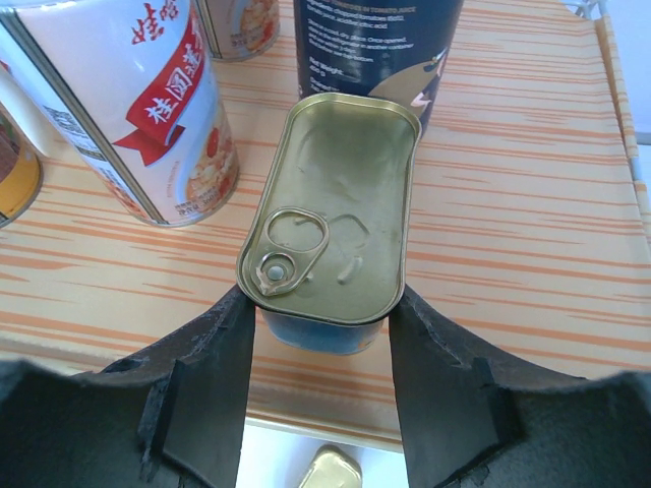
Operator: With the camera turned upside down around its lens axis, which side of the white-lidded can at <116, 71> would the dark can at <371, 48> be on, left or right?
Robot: left
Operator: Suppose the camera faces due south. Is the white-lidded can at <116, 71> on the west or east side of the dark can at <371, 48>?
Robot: east
